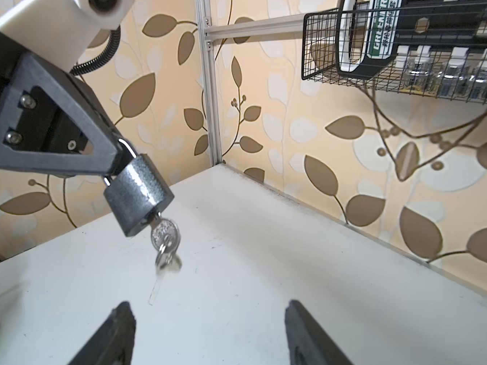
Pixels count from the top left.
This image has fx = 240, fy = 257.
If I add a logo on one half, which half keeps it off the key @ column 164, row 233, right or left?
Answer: Right.
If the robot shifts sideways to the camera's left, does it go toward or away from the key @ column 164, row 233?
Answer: Toward.
